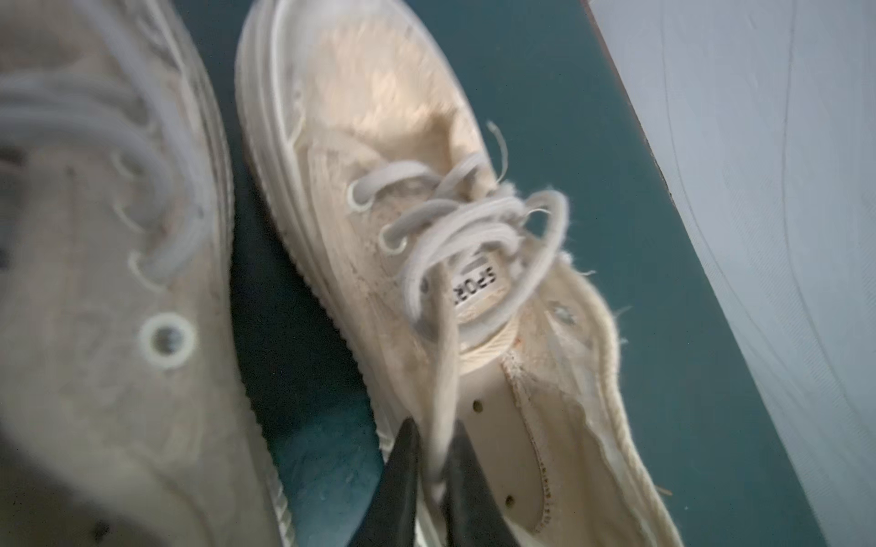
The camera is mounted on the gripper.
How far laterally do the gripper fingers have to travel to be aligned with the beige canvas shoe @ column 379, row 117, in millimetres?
23 millimetres to the left
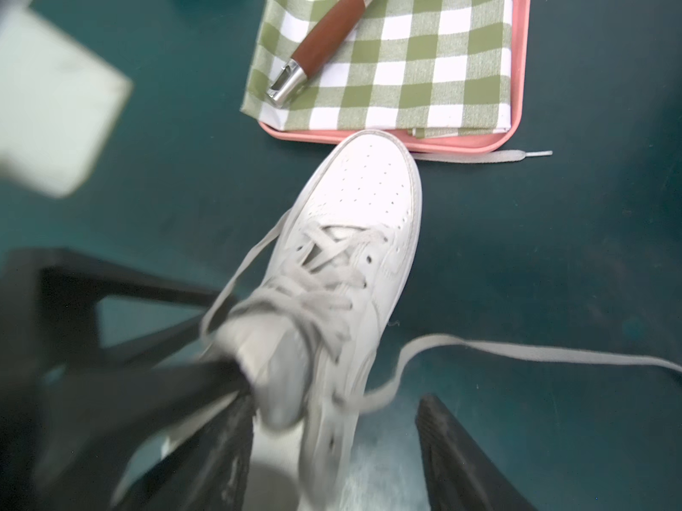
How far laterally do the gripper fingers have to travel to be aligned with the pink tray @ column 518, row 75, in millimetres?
147 millimetres to the right
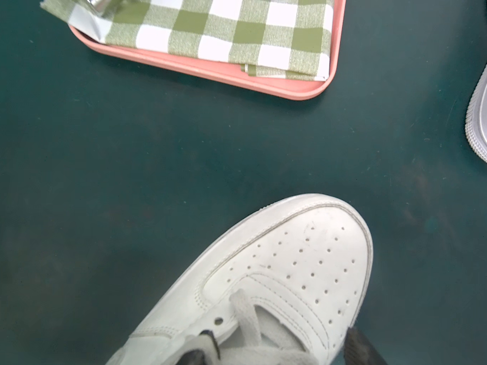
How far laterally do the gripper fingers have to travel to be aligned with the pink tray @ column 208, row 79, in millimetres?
58 millimetres to the left
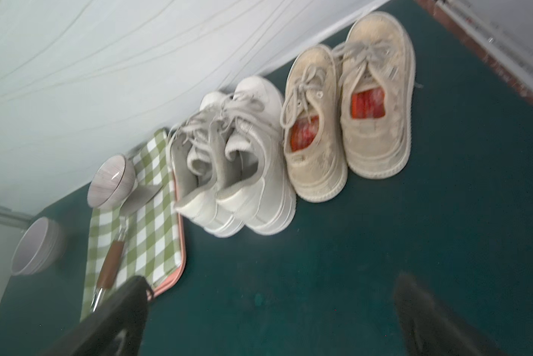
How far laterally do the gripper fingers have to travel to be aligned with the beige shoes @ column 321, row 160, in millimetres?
69 millimetres to the right
